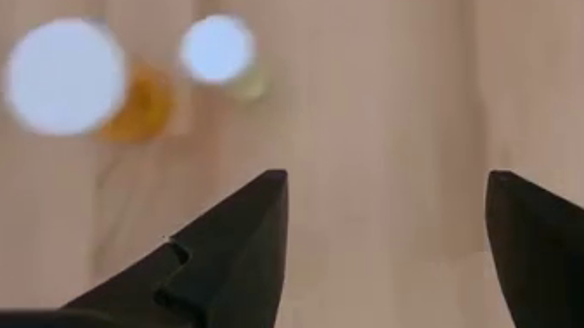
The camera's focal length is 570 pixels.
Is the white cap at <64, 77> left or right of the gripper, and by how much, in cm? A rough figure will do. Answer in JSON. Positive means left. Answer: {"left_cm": 12}
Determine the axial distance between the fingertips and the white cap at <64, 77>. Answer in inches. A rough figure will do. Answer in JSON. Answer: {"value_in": 4}
